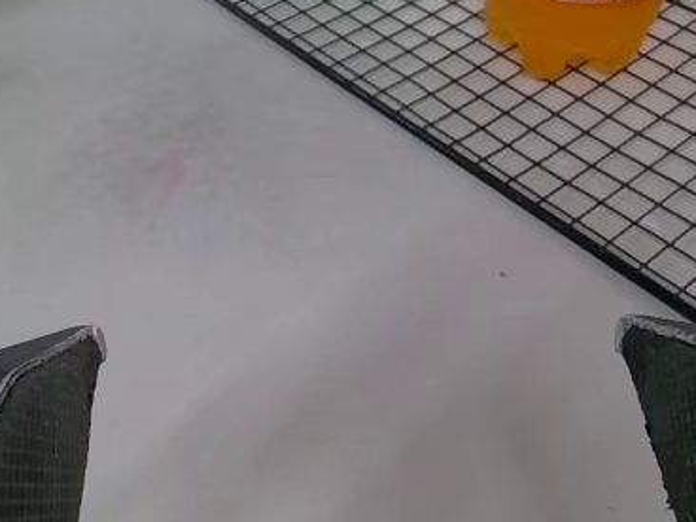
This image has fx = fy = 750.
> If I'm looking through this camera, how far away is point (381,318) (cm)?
22.5 cm
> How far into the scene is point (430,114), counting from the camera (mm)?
288 mm
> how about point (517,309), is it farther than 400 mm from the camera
No
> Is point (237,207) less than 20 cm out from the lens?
No
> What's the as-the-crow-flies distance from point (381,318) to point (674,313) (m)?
0.086 m
